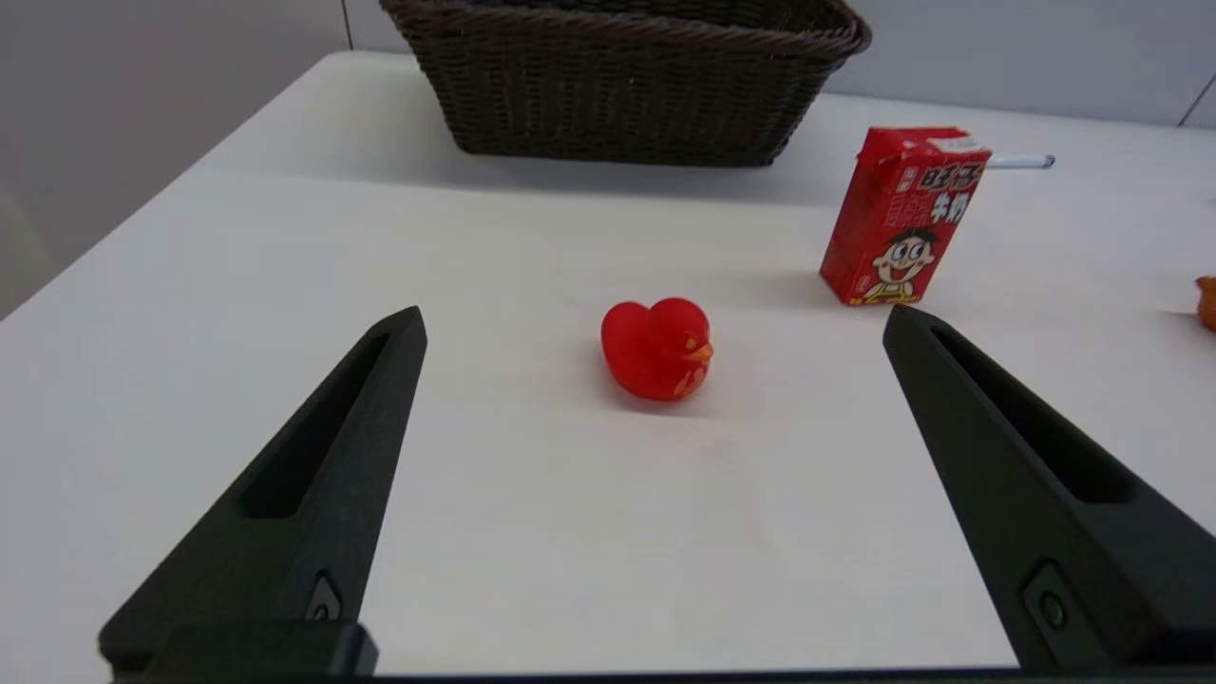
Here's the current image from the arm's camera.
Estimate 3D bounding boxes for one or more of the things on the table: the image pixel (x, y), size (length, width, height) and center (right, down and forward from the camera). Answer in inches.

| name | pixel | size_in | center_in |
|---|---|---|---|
| orange object | [662, 351] | [1.9, 1.2, 1.5] | [0.7, 0.2, 10.0] |

